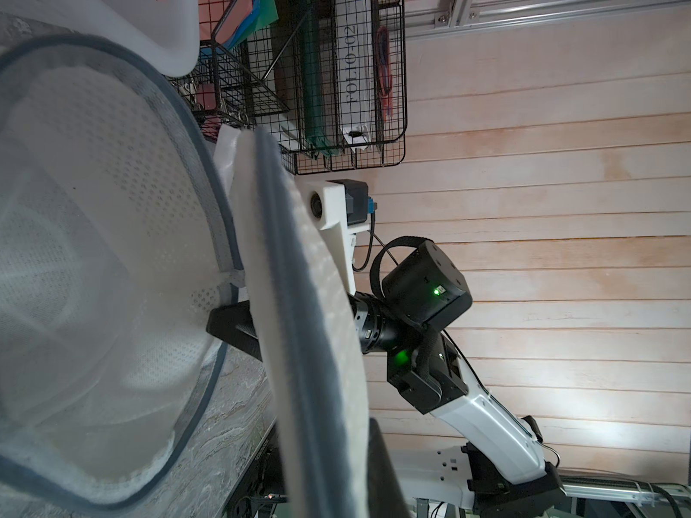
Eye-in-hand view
If I'm looking through this camera, how far away is the point at (674, 478) in centimeters? Return JSON. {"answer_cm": 69}
Camera-to-point at (359, 369) range in centimeters? Return JSON. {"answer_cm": 9}
In this photo, does the point at (585, 452) lie less than 30 cm from the point the shot was taken from? Return JSON. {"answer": false}
Find out if the point at (451, 277) is farther than 20 cm from the camera
Return JSON. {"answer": true}
Verify: the point at (408, 489) has smaller depth from the camera than the point at (329, 422). Return JSON. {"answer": false}
Give me the depth of the point at (373, 459). Measure in centimeters. Return JSON. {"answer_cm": 7}
